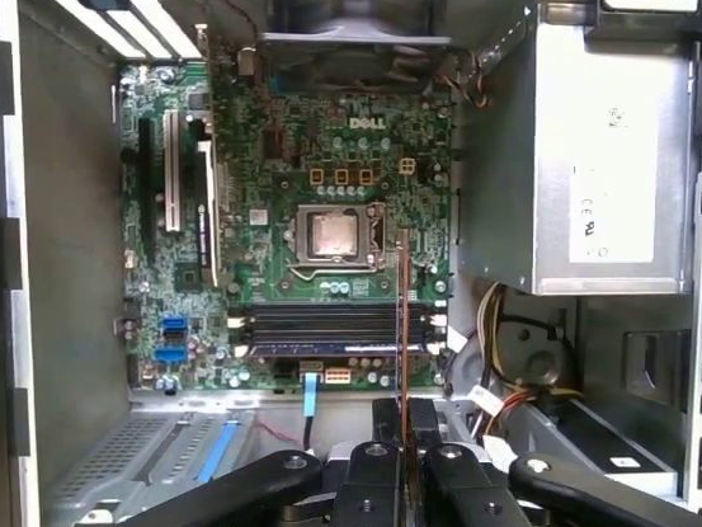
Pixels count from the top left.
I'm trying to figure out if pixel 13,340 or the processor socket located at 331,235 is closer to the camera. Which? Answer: pixel 13,340
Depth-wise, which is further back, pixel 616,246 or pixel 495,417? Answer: pixel 495,417
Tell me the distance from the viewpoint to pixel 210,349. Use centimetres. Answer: about 38.1 cm
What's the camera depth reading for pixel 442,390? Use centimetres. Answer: about 39.7 cm
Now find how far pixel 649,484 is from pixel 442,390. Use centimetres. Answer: about 16.8 cm
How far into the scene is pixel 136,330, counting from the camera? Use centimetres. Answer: about 37.5 cm
